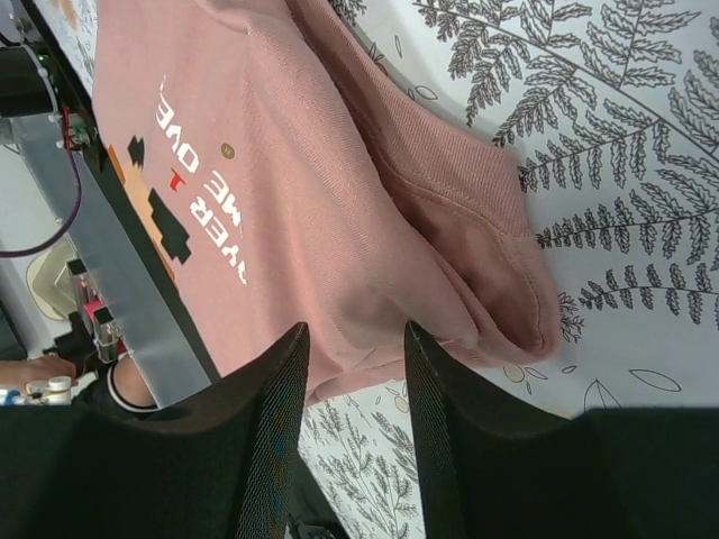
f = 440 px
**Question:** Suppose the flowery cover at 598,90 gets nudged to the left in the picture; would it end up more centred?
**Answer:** Yes

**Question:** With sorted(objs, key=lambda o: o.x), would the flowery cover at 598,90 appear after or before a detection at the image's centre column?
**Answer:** After

